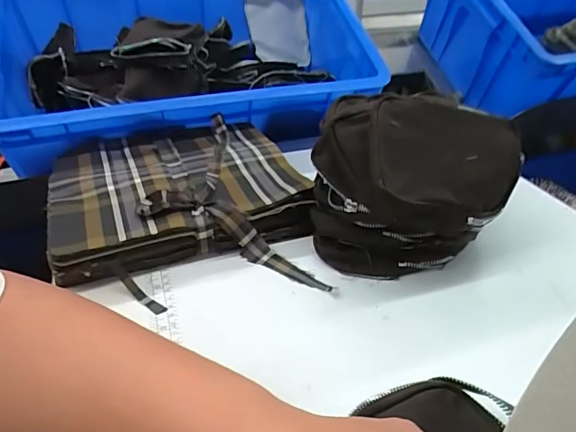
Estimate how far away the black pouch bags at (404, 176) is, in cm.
43.9
